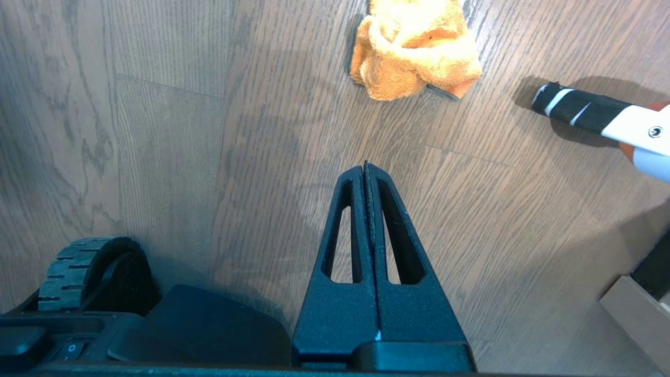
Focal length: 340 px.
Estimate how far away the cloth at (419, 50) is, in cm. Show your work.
Actual span ~ 12.6 cm
Edge pixels: (353, 50), (477, 50)
Span in the image = 477 - 353 = 124 px
Depth = focal length * actual span / span in the image = 340 * 12.6 / 124 = 34.5 cm
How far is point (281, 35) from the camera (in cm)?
37.8
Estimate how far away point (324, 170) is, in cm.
44.6
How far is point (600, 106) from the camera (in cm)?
30.2
